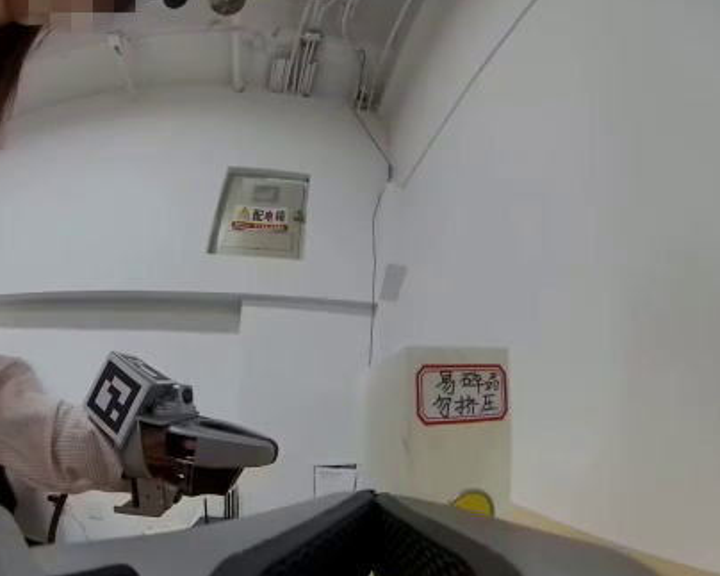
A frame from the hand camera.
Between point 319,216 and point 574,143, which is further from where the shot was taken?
point 319,216

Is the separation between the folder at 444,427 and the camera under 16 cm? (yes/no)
yes

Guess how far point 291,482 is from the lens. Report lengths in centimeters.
103 cm

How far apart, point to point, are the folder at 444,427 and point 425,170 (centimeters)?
139 cm

